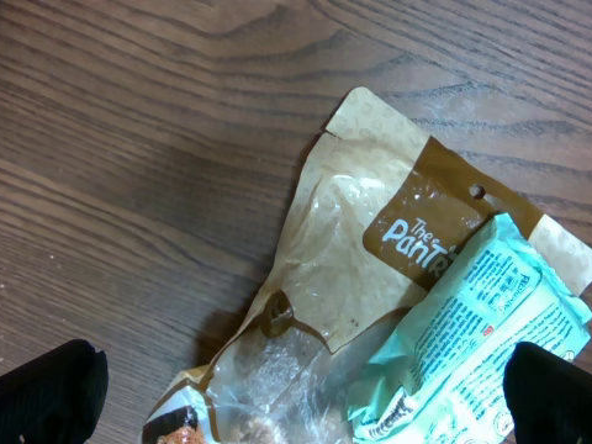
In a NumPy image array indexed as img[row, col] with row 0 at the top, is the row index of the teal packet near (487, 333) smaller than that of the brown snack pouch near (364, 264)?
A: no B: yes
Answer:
A
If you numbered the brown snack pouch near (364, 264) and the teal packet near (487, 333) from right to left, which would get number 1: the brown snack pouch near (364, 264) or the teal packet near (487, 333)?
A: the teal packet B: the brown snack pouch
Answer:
A
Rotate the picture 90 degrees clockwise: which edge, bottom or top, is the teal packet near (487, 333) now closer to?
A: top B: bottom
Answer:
B
